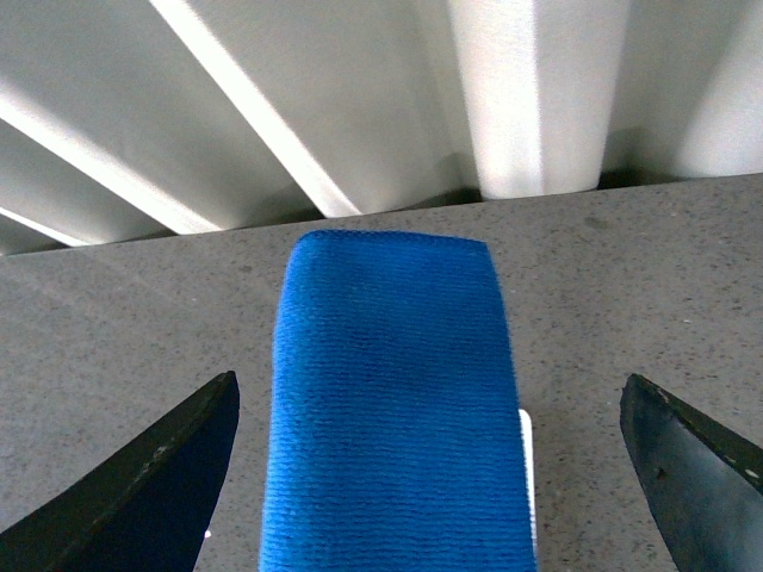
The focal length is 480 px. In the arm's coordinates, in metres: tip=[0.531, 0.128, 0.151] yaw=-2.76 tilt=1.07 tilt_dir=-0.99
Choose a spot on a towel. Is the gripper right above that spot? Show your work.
Towel: at (395, 405)
Spot straight below the gripper: (475, 458)
Error right in the image ~ -0.025 m
Error up in the image ~ 0.018 m
Image right, in the arm's axes = (cos(yaw), sin(yaw)) = (cos(-2.76), sin(-2.76)) = (-0.928, -0.372)
Image up, in the arm's axes = (-sin(yaw), cos(yaw)) = (0.372, -0.928)
Move = error right * image right + error up * image up = -0.025 * (-0.928, -0.372) + 0.018 * (0.372, -0.928) = (0.030, -0.007) m
Goal = tip + move = (0.531, 0.128) + (0.030, -0.007) = (0.561, 0.121) m
Length of the move = sqrt(0.030**2 + (-0.007)**2) = 0.031 m
Lined up (within 0.02 m)? 0.031 >= 0.02, so no
